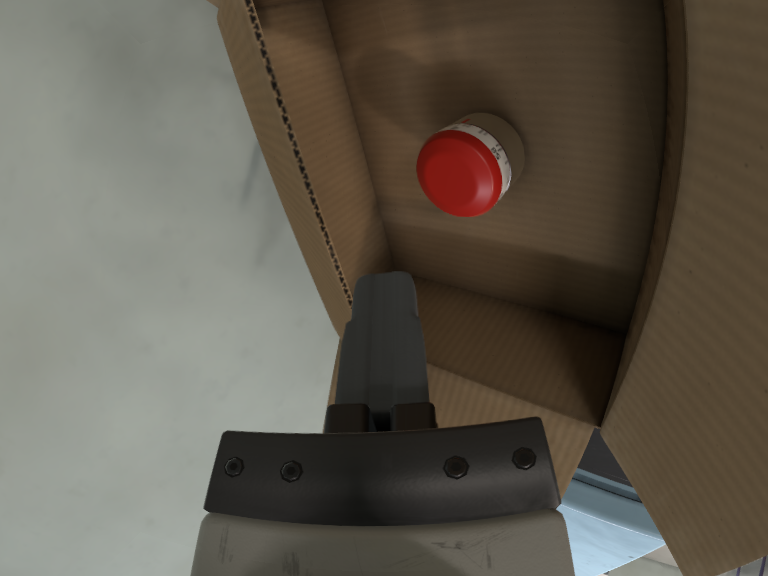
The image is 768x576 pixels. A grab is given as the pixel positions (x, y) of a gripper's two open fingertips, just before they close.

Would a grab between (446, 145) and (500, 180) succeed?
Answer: No

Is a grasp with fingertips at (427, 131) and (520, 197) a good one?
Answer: Yes

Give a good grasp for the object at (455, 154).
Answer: [[433, 117], [511, 208]]

